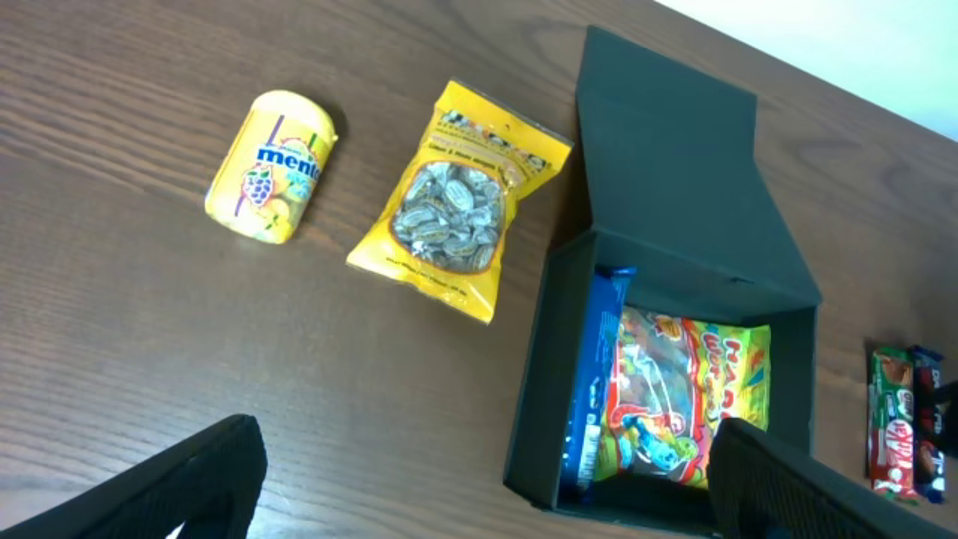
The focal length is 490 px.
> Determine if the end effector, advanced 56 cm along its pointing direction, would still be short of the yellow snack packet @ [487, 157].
nope
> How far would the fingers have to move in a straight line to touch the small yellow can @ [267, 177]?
26.1 cm
